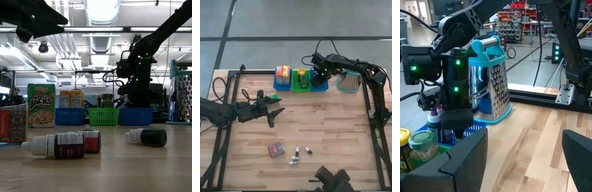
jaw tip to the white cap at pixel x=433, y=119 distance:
364 millimetres.
